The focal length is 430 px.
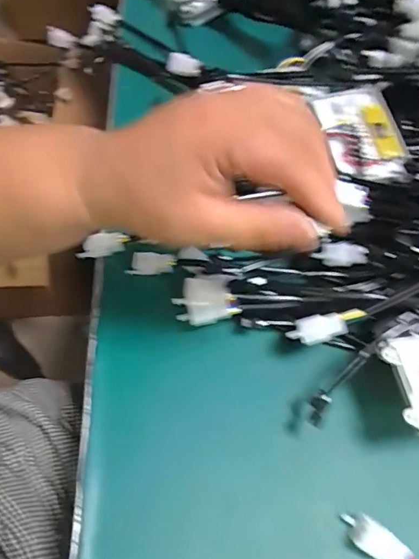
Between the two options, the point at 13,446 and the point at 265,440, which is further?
the point at 13,446

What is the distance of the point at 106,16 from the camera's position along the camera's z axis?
56.1cm

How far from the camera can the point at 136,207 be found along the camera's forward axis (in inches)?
8.54

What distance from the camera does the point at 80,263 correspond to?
1.068 metres

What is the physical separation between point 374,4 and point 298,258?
346mm

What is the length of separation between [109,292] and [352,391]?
0.205m

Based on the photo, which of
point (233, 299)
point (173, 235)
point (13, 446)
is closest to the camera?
point (173, 235)

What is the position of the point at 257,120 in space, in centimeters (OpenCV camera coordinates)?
(2.2, -7.1, 19.1)

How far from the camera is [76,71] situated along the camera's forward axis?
3.182ft

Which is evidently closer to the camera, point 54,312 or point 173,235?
point 173,235

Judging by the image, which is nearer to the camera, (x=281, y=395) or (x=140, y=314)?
(x=281, y=395)

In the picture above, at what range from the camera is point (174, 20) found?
57.0cm

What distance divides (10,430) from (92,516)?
0.570 feet

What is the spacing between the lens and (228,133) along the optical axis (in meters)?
0.191

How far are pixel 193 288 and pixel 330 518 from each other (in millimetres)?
175

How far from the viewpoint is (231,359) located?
1.079 feet

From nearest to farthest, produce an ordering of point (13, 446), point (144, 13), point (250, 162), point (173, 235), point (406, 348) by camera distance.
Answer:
point (250, 162)
point (173, 235)
point (406, 348)
point (13, 446)
point (144, 13)

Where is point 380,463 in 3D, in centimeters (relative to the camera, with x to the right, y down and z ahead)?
(11.7, 12.6, 29.2)

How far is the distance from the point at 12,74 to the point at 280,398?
105.3 centimetres

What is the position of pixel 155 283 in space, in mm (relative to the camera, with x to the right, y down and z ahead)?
(-45, 3, 355)

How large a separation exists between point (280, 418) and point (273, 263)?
0.389 ft

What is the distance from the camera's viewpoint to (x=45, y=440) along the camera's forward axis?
401 millimetres

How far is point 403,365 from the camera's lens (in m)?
0.274
